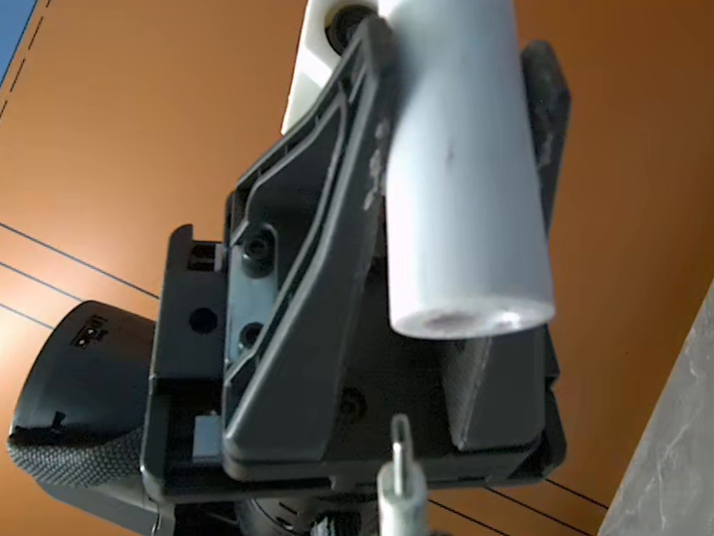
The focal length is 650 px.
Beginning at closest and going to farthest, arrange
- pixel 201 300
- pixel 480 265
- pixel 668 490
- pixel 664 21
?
pixel 480 265 → pixel 201 300 → pixel 668 490 → pixel 664 21

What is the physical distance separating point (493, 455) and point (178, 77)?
619 millimetres

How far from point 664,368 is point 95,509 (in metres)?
0.661

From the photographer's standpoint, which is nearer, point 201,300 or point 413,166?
point 413,166

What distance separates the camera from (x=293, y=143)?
13.6 centimetres

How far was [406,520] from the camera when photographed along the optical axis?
95mm

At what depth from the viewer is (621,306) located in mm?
714

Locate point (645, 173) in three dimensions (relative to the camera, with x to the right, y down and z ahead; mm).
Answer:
(322, -100, 691)

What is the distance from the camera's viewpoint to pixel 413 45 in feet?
0.327

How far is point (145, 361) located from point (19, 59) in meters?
0.571

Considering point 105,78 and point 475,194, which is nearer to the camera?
point 475,194

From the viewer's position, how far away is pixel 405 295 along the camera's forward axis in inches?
3.69

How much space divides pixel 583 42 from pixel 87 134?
1.754 feet

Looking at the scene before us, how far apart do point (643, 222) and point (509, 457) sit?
63.0 centimetres

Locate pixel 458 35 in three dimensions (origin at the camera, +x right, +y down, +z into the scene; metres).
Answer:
(0.016, -0.034, 0.097)

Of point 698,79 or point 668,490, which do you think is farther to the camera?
point 698,79

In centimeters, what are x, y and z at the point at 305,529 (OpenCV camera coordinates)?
(-1.4, 7.2, 20.5)

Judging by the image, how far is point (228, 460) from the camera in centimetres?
13.4

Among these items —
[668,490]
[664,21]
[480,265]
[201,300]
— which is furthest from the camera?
[664,21]

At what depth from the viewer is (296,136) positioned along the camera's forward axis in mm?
133

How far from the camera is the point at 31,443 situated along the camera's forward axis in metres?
0.216

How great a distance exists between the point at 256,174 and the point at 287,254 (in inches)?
0.74

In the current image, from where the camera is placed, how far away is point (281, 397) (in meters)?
0.125
